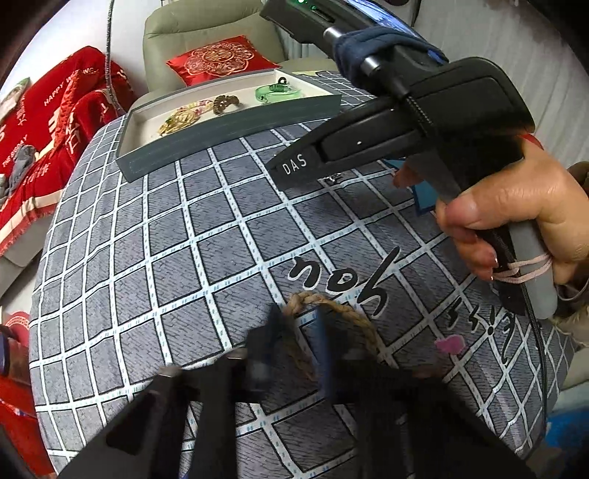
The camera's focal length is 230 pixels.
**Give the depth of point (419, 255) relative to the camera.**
0.15 m

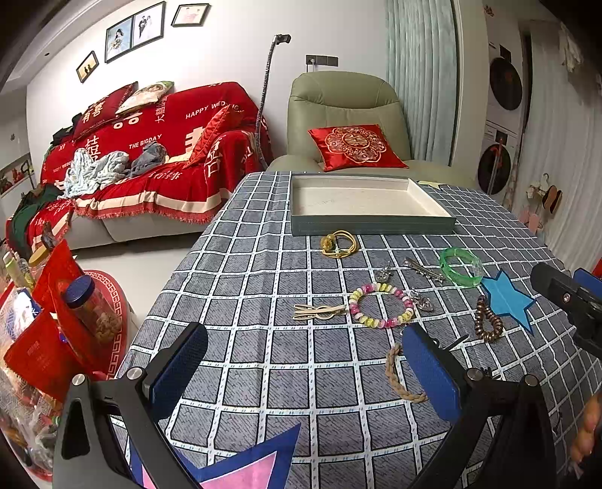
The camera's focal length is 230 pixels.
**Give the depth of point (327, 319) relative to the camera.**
0.23 m

